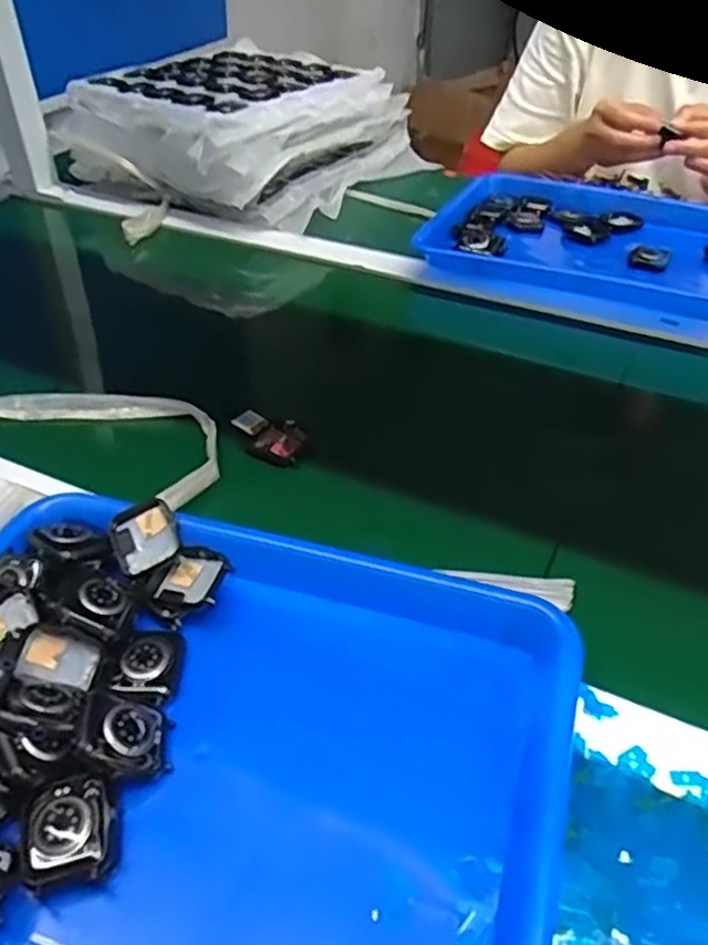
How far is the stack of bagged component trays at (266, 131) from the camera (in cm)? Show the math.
Endpoints: (70, 174), (407, 93)
Actual size ≈ 43.8 cm
Apparent size = √((407 − 70)² + (174 − 93)²) = 347 px
Focal length ≈ 740 px
Depth = focal length × actual size / apparent size = 740 × 43.8 / 347 = 93.4 cm
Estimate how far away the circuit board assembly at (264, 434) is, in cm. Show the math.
Endpoints: (230, 422), (303, 448)
Actual size ≈ 5.7 cm
Apparent size = √((303 − 230)² + (448 − 422)²) = 77 px
Depth = focal length × actual size / apparent size = 740 × 5.7 / 77 = 54.8 cm
